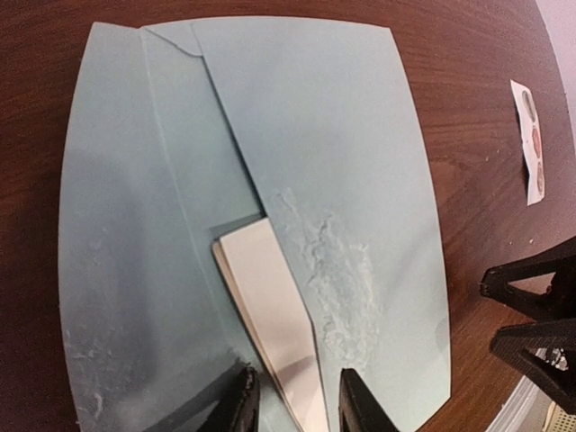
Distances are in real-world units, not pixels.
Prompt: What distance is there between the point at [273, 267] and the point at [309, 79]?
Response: 6.7 cm.

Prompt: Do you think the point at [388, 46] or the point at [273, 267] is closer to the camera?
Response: The point at [273, 267].

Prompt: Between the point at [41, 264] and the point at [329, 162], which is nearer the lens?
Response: The point at [41, 264].

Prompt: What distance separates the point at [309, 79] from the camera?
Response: 10.1 cm.

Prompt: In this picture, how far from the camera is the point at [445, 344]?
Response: 15.4 cm.

